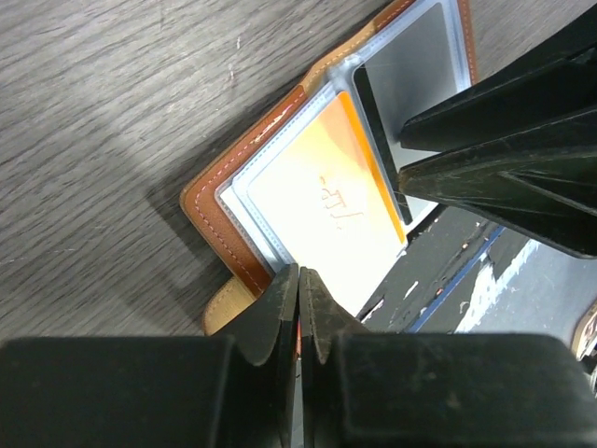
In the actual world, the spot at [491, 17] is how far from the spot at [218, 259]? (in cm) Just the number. 18.8
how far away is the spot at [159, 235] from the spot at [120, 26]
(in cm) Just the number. 6.0
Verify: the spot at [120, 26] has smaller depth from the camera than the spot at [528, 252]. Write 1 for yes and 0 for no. 1
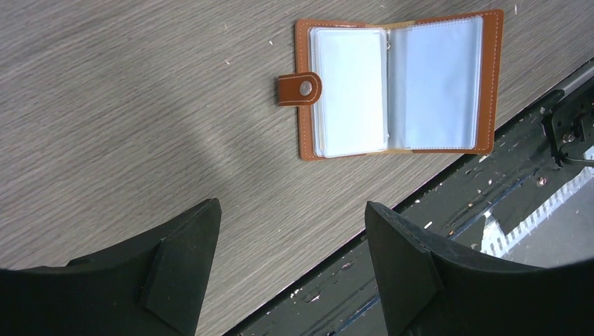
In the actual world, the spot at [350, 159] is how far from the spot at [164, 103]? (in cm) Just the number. 14.7
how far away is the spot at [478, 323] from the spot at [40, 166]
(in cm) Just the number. 22.7
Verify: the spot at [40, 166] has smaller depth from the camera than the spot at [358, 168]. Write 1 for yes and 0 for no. 1
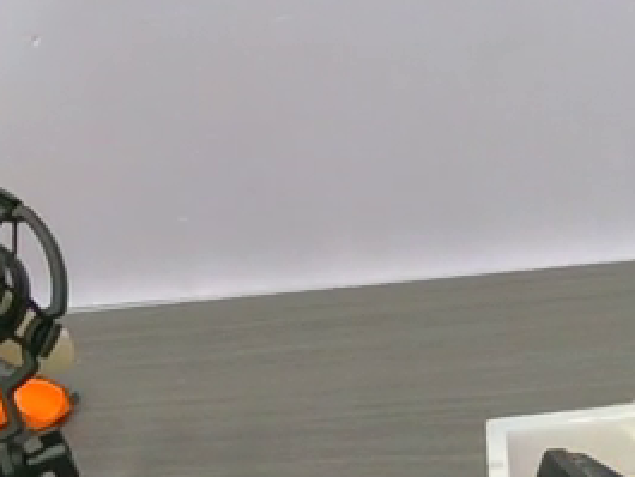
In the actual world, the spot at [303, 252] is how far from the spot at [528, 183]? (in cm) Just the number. 19.0
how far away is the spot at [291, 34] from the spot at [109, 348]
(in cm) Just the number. 29.2
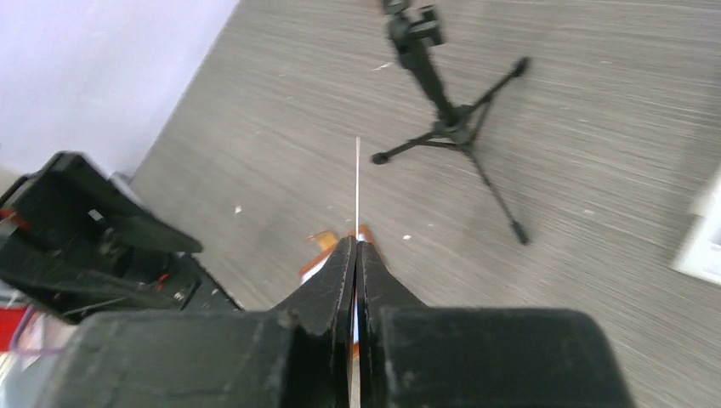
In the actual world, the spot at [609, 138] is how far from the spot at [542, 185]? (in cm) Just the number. 7.1
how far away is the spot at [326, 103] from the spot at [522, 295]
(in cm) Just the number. 35.7
